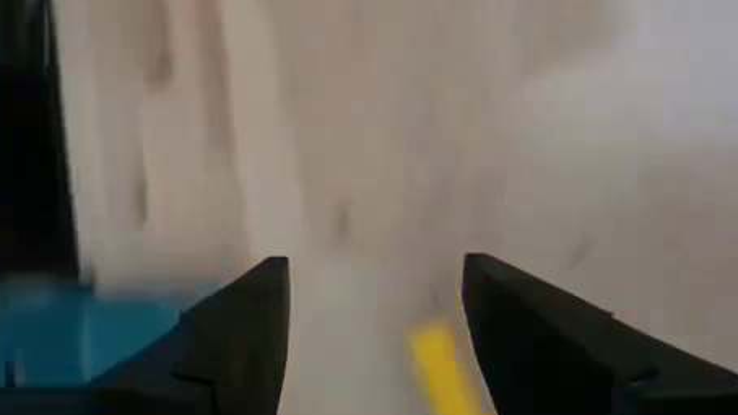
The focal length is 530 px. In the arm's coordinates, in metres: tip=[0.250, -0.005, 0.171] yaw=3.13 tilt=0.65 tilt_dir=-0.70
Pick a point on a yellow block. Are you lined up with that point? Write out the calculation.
Yellow block: at (455, 397)
Spot straight below the gripper: (530, 238)
Gap right in the image ~ -0.035 m
Gap up in the image ~ -0.081 m
Image right, in the arm's axes = (cos(yaw), sin(yaw)) = (cos(3.13), sin(3.13)) = (-1.000, 0.012)
Image up, in the arm's axes = (-sin(yaw), cos(yaw)) = (-0.012, -1.000)
Move = gap right * image right + gap up * image up = -0.035 * (-1.000, 0.012) + (-0.081) * (-0.012, -1.000) = (0.036, 0.081) m
Goal = tip + move = (0.250, -0.005) + (0.036, 0.081) = (0.286, 0.076) m
Length of the move = sqrt(0.036**2 + 0.081**2) = 0.089 m
Lined up (within 0.02 m)? 0.089 >= 0.02, so no
